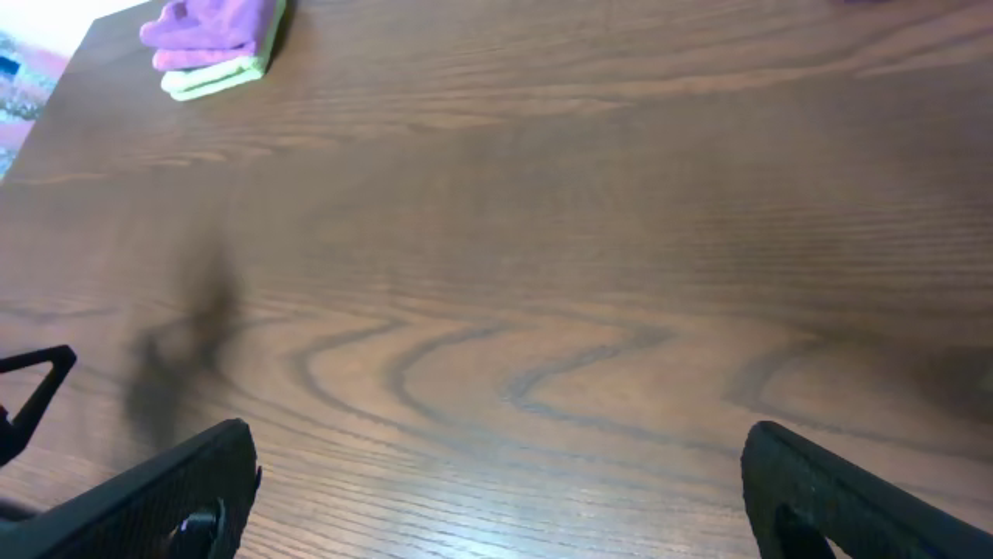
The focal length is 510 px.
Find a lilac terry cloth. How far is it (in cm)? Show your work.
Pixel: (197, 24)
Opposite edges: (141, 27), (267, 27)
Apparent size = 267 − 141 = 126 px
Real size ≈ 14.7 cm
Distance from the camera = focal length × real size ÷ apparent size = 510 × 14.7 ÷ 126 = 59.5 cm
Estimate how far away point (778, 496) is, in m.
0.08
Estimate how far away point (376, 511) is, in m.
0.34
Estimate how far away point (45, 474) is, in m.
0.48
